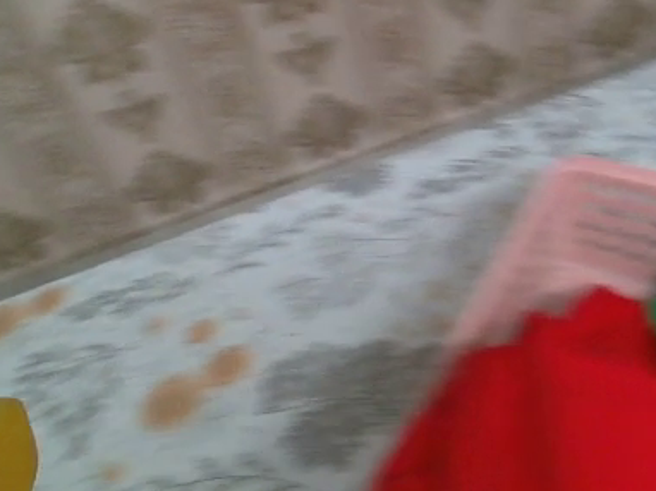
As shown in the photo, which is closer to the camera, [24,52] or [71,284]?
[24,52]

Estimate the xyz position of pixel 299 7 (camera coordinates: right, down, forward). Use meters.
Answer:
(-0.022, -0.181, 0.496)

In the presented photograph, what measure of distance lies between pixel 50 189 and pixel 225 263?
0.520 feet

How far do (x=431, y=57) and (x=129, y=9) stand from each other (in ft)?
0.809

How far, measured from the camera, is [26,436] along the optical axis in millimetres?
100

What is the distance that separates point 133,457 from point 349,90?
32.1 cm

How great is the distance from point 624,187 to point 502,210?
0.403ft

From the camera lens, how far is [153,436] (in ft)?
1.398

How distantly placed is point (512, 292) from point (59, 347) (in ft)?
1.067

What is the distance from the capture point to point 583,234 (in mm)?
413

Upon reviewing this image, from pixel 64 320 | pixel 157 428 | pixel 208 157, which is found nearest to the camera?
pixel 157 428

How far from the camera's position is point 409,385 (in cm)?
41.0

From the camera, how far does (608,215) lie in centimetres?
39.2

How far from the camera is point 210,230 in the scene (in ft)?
1.801

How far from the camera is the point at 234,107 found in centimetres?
53.6

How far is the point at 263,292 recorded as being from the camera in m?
0.488

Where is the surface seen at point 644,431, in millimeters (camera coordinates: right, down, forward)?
(109, 64, 232)

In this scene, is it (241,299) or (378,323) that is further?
(241,299)

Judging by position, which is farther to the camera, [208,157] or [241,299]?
[208,157]

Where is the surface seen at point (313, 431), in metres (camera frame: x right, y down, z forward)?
(-0.008, 0.108, 0.403)

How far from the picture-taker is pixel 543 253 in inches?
15.85

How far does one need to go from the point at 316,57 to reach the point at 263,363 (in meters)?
0.243

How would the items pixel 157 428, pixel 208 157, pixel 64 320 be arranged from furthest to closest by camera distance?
pixel 208 157
pixel 64 320
pixel 157 428
